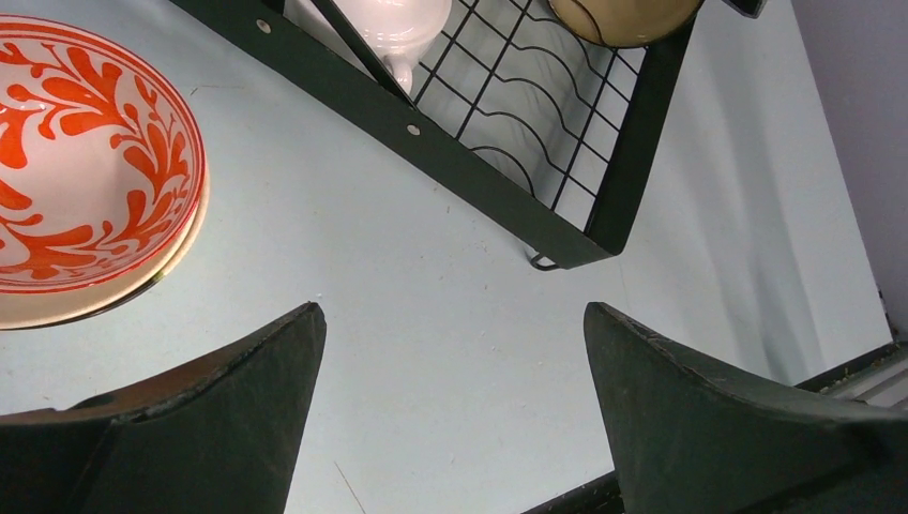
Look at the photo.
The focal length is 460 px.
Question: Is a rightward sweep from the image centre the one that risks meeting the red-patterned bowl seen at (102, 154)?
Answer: no

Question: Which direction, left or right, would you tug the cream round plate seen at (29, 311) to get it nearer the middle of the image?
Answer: right

